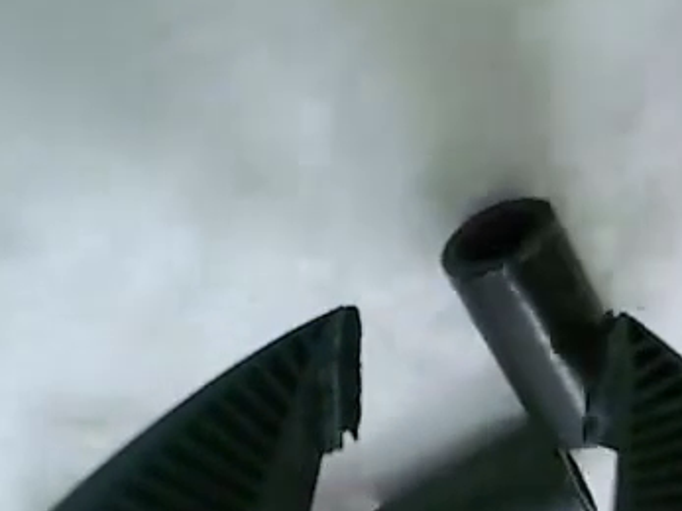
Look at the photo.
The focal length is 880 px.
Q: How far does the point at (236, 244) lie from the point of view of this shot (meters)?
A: Around 0.140 meters.
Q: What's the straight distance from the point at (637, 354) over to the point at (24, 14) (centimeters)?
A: Around 9.5 centimeters.
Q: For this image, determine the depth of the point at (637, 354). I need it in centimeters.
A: Around 11.7 centimeters.
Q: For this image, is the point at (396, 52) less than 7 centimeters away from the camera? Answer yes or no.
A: No.
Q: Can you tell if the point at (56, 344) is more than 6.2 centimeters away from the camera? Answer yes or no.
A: Yes.
